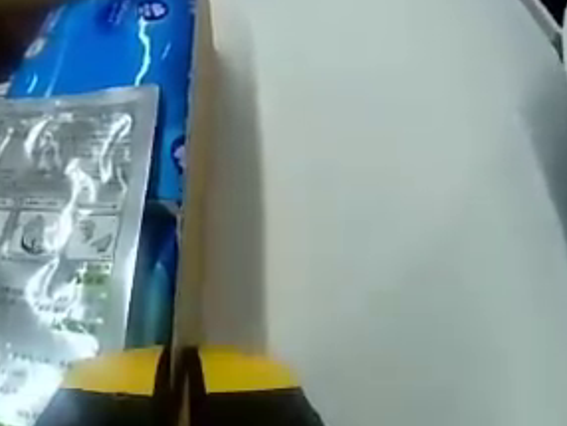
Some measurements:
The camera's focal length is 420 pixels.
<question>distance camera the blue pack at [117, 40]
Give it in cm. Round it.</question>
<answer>About 17cm from the camera.</answer>
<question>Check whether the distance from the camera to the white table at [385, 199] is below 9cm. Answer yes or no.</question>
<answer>No</answer>
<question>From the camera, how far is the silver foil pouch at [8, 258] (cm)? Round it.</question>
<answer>Roughly 12cm.</answer>
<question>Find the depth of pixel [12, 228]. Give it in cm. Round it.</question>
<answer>The depth is 12cm.</answer>
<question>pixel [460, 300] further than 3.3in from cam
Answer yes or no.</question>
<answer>Yes</answer>
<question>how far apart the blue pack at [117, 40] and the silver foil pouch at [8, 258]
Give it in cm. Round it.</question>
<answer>Just about 11cm.</answer>
